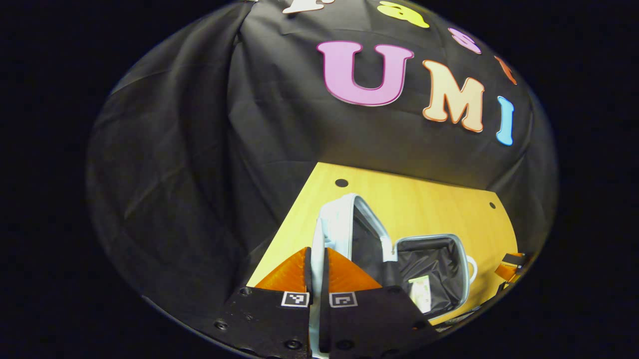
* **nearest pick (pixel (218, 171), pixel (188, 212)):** pixel (188, 212)
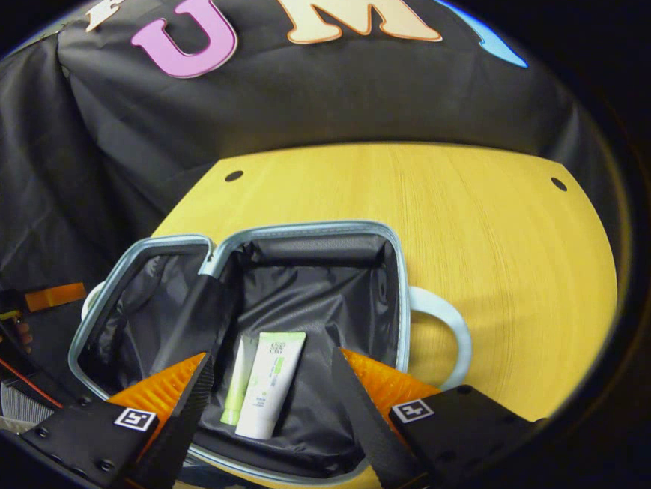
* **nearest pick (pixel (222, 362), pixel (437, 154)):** pixel (222, 362)
